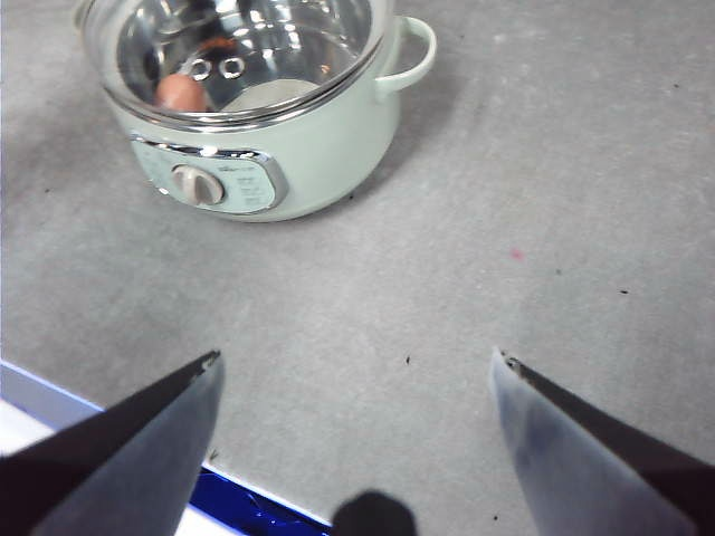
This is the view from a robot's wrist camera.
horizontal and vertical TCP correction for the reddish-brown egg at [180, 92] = Left by 15.4 cm and up by 5.5 cm
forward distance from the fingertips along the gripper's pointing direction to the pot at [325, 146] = 26.9 cm
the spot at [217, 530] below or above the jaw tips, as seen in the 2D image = Below
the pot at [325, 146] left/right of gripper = Left
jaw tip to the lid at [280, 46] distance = 43.1 cm
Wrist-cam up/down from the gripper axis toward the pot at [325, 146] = Up
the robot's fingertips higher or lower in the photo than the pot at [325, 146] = Lower
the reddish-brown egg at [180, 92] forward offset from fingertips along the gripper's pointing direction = 33.2 cm
